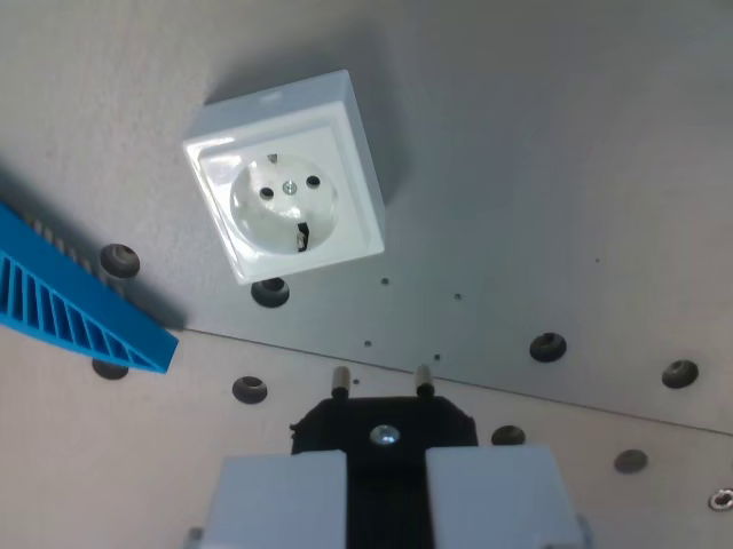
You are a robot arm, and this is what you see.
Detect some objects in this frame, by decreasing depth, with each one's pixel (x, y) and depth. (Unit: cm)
1. metal screw: [124, 254], 32.5 cm
2. blue plastic part: [46, 296], 30.6 cm
3. white power socket: [286, 176], 26.6 cm

